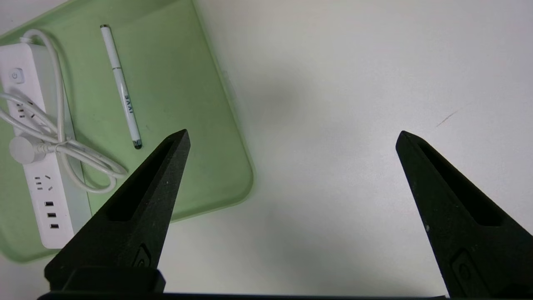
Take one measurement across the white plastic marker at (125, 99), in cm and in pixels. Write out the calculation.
Actual size ~ 13.9 cm
Edge pixels: (104, 24), (139, 148)
Apparent size = sqrt((139 - 104)**2 + (148 - 24)**2) = 129 px
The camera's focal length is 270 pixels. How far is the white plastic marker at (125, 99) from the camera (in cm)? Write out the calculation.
Distance = focal length * actual size / apparent size = 270 * 13.9 / 129 = 29.1 cm
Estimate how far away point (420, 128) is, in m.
0.268
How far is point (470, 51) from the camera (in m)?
0.250
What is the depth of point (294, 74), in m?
0.279
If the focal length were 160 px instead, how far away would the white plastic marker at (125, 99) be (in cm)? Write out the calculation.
Distance = focal length * actual size / apparent size = 160 * 13.9 / 129 = 17.2 cm
